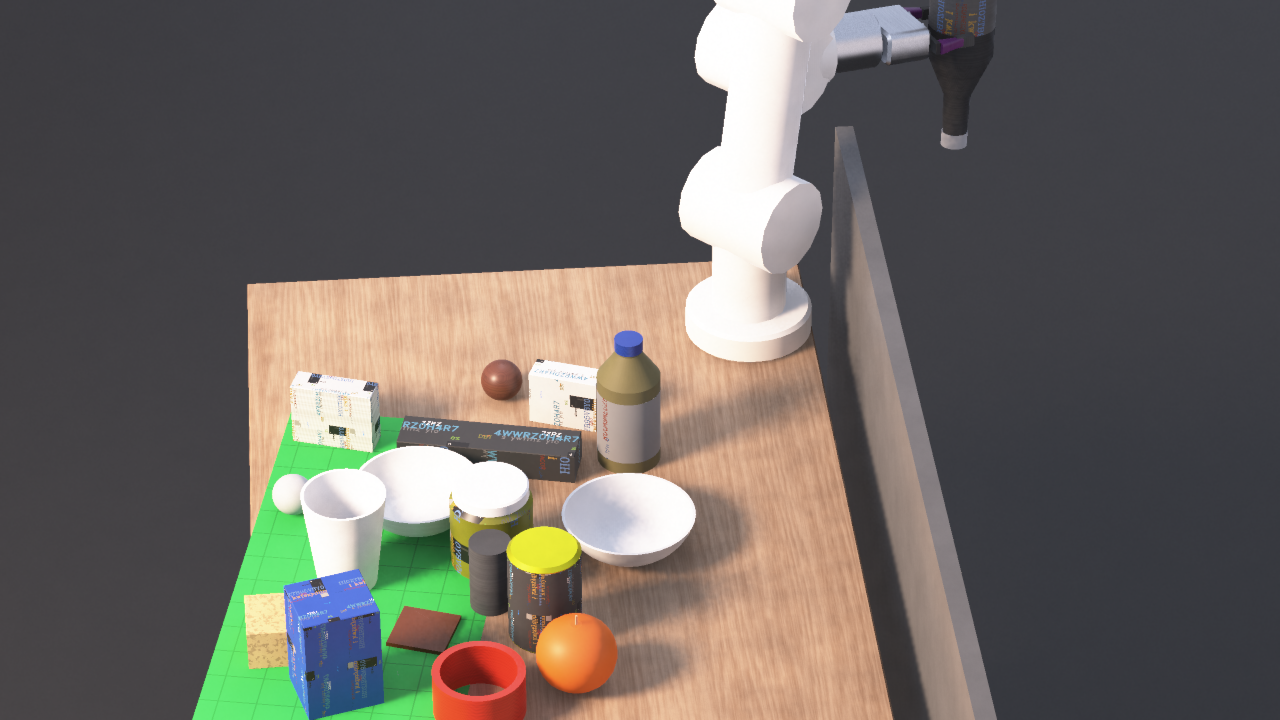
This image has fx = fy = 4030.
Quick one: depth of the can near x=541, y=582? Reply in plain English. Depth: 3.96 metres.
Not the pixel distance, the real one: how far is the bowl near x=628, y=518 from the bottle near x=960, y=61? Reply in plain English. Close to 0.73 metres.
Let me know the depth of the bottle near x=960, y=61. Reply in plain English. Looks like 4.56 metres.
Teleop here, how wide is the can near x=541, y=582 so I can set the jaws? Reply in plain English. Just about 0.07 metres.
